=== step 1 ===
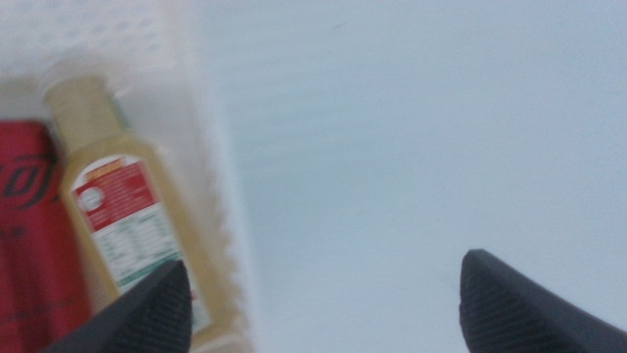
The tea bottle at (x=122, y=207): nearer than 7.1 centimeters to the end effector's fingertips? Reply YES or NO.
NO
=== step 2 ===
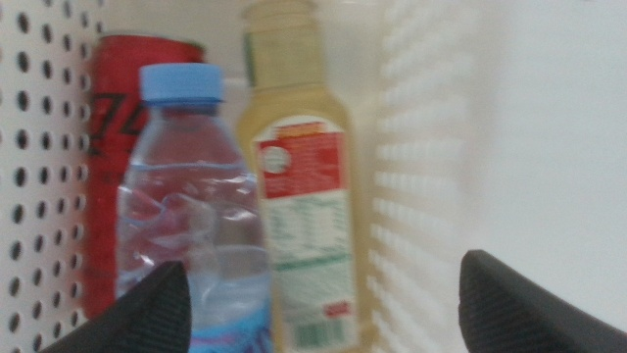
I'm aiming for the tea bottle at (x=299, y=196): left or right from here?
Looks like left.
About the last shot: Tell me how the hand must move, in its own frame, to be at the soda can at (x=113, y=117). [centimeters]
10.3 centimeters to the left, 2.1 centimeters up and 11.6 centimeters forward, gripper frame.
